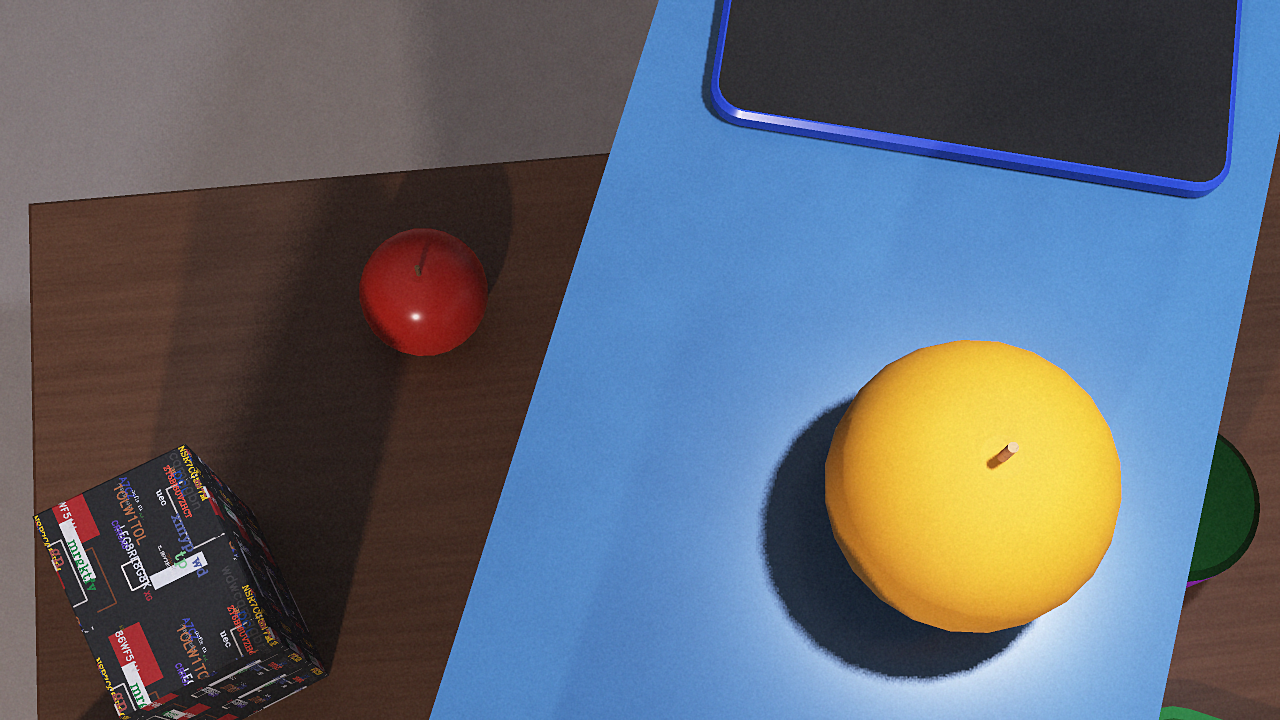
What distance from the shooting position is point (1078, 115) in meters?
0.484

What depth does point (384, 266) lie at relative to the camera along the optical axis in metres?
0.847

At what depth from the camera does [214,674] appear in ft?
2.292

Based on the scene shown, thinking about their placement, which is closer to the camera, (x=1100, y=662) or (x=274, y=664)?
(x=1100, y=662)

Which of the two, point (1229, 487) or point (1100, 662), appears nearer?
point (1100, 662)

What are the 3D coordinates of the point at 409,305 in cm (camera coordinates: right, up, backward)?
(-11.1, 2.6, -84.1)

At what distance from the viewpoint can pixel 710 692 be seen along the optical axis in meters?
0.446

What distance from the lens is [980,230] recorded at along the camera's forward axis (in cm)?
48.3

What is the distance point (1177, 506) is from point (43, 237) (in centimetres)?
63.8

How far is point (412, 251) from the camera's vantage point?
847 millimetres

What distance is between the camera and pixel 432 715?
1.451ft

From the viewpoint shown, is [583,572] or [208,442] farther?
[208,442]

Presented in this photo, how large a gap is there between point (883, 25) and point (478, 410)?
441mm

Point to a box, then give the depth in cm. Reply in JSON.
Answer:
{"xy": [179, 594], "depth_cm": 69.9}

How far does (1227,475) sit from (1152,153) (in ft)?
1.105

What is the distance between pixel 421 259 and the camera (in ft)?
2.771

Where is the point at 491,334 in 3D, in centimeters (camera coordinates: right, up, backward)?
(-7.7, 1.3, -89.6)

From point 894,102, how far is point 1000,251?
0.166 ft
